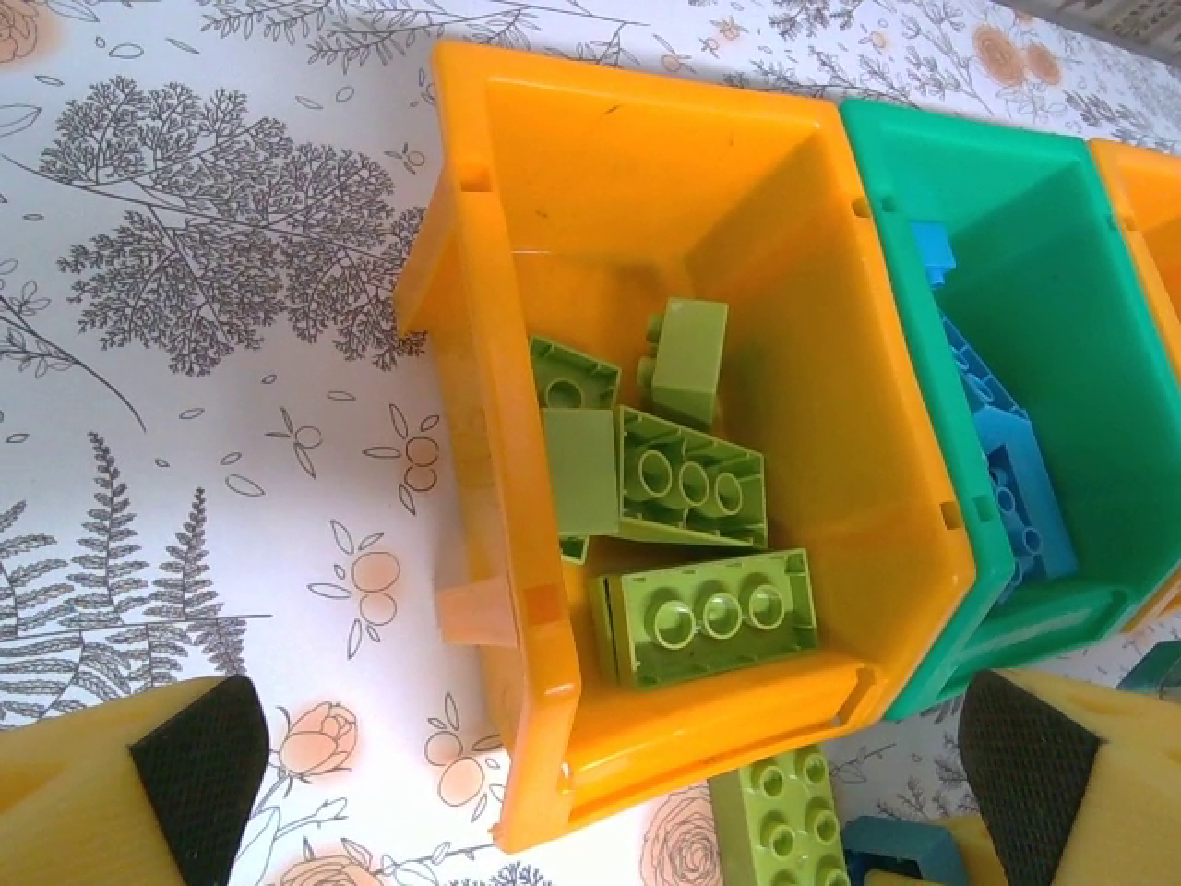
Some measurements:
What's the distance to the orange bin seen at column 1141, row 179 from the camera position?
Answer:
about 273 millimeters
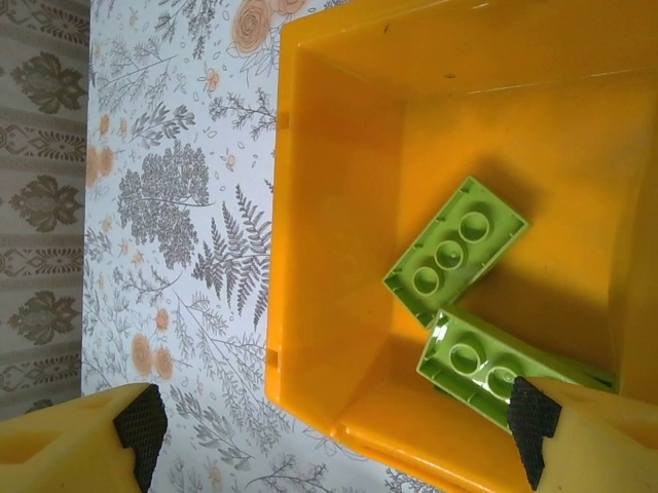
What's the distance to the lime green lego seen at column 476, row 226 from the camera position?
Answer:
about 167 millimeters
